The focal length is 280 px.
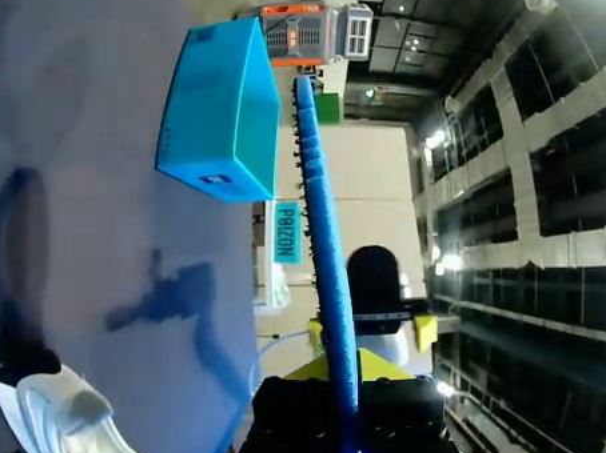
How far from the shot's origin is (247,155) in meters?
0.78

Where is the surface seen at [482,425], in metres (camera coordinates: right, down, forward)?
(3.592, 4.231, 3.912)

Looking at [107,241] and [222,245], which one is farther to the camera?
[222,245]

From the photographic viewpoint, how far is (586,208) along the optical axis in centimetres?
254.3

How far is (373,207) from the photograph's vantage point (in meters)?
2.49

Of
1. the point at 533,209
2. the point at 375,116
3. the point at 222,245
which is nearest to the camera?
the point at 222,245

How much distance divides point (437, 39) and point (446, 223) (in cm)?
464.7

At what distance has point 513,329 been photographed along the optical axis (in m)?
3.93

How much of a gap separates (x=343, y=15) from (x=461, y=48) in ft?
15.99

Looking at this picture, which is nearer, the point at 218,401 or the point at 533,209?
the point at 218,401

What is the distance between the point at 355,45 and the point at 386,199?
1820 millimetres

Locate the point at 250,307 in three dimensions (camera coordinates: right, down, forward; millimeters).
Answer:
(-198, 289, 989)

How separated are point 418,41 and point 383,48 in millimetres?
872

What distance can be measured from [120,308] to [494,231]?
5.89m

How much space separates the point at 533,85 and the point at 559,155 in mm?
1430

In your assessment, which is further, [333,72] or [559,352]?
[333,72]

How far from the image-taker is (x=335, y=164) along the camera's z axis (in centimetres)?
262.8

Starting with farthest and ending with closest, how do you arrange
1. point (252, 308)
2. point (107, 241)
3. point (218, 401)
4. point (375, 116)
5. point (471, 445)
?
point (375, 116)
point (471, 445)
point (252, 308)
point (218, 401)
point (107, 241)

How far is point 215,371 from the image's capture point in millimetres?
599

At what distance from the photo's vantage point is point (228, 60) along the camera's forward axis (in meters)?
0.41

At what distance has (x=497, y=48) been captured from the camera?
4.03 metres

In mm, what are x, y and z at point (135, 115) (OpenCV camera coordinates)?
(-248, -160, 334)

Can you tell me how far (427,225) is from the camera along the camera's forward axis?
22.016ft
